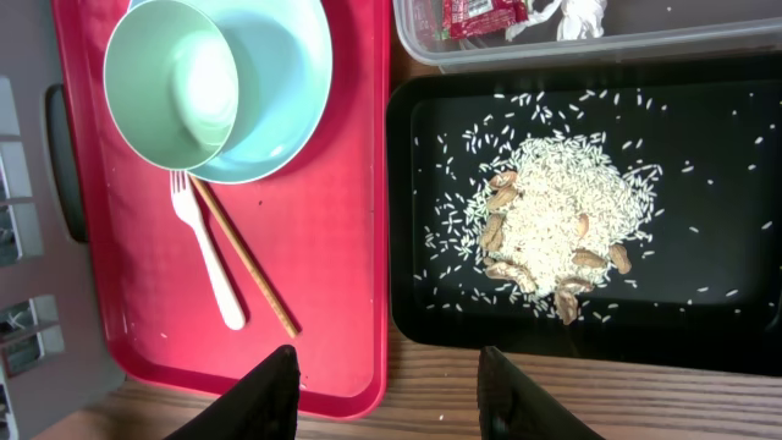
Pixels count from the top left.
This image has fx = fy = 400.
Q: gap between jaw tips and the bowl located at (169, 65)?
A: 13.3 in
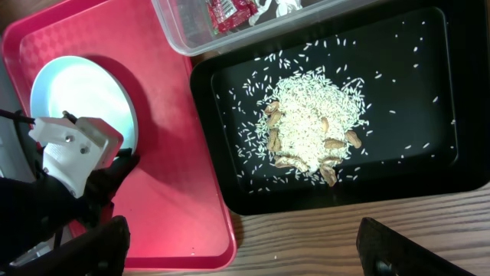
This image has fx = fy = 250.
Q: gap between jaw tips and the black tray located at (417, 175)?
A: 10.4 in
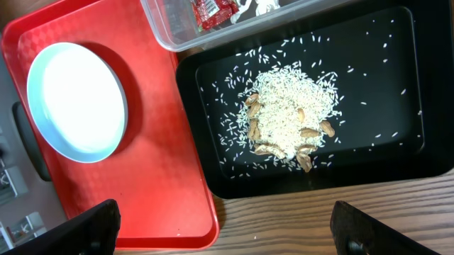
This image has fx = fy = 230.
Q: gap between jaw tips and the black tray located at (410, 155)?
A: 10.9 in
